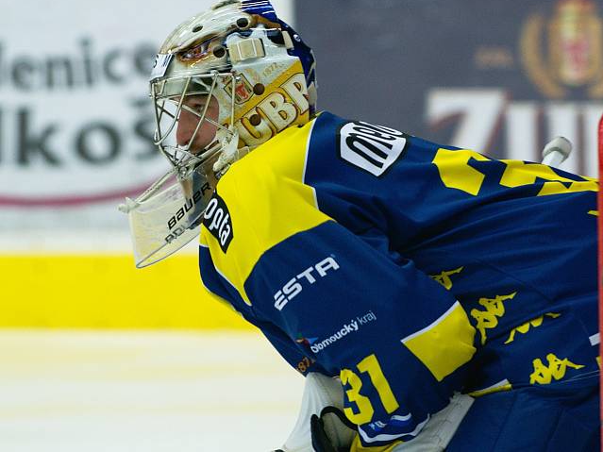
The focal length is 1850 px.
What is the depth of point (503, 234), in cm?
259.8
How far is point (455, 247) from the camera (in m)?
2.597
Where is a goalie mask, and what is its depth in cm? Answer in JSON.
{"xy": [217, 111], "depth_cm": 283.4}
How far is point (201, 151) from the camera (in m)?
2.855
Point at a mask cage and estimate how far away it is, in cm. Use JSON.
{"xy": [179, 108], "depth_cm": 282.2}
